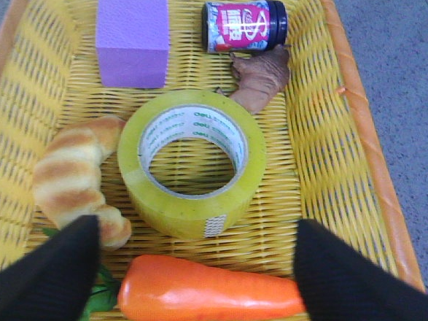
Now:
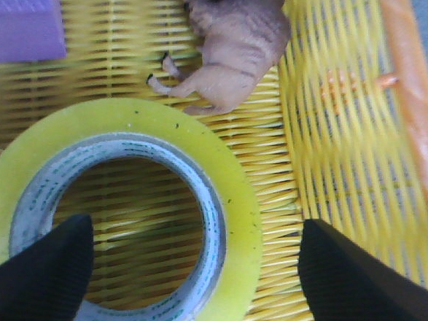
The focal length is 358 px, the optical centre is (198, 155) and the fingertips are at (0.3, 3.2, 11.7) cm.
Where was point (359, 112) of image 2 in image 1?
[328, 111]
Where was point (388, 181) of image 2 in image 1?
[345, 144]
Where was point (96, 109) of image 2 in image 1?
[183, 93]
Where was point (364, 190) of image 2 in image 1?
[332, 152]
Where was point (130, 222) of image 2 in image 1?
[191, 172]
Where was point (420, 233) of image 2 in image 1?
[361, 166]
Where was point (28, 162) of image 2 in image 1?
[149, 113]
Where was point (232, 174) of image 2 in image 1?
[251, 126]
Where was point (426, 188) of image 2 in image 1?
[363, 139]
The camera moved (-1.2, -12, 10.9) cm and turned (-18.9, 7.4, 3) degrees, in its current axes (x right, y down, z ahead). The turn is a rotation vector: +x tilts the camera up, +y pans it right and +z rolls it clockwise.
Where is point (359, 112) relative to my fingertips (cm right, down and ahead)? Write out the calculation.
In image 1: (328, 111)
Lens distortion: small
Without the rotation = (328, 111) rotated by (18.9, -7.4, -3) degrees = (282, -21)
Shift in y = -21 - 112 = -133 px
Pixels from centre = -21 - 155 = -176 px
Depth = (focal length * move down - pixels from centre * move ahead) / shift = (358 * (-12) - (-176) * 10.9) / (-133) = (-4296 - (-1918.4)) / (-133) = -2377.6 / (-133) = 17.9 cm
Right of the camera = (x - centre x) * depth / focal length = (359 - 198) * 17.9 / 358 = 8.0 cm
Down from the camera = (y - centre y) * depth / focal length = (112 - 155) * 17.9 / 358 = -2.1 cm
From the fingertips = (right, down, depth) - fingertips = (8.0, -2.1, 17.9) - (0.3, 3.2, 11.7) = (7.7, -5.3, 6.2) cm
Between the fingers? no
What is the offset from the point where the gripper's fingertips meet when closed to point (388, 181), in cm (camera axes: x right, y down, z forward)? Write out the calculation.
In image 1: (345, 144)
Lens distortion: small
Without the rotation = (345, 144) rotated by (18.9, -7.4, -3) degrees = (297, 16)
Shift in y = 16 - 181 = -165 px
Pixels from centre = 16 - 155 = -139 px
Depth = (focal length * move down - pixels from centre * move ahead) / shift = (358 * (-12) - (-139) * 10.9) / (-165) = (-4296 - (-1515.1)) / (-165) = -2780.9 / (-165) = 16.9 cm
Right of the camera = (x - centre x) * depth / focal length = (388 - 198) * 16.9 / 358 = 9.0 cm
Down from the camera = (y - centre y) * depth / focal length = (181 - 155) * 16.9 / 358 = 1.2 cm
From the fingertips = (right, down, depth) - fingertips = (9.0, 1.2, 16.9) - (0.3, 3.2, 11.7) = (8.7, -2.0, 5.2) cm
Between the fingers? no
